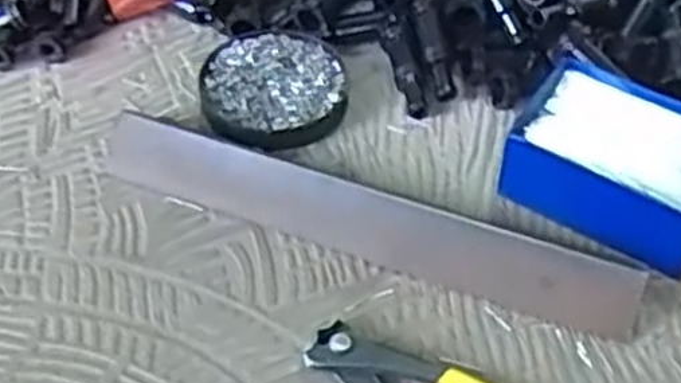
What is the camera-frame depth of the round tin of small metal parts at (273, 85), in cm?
55.6
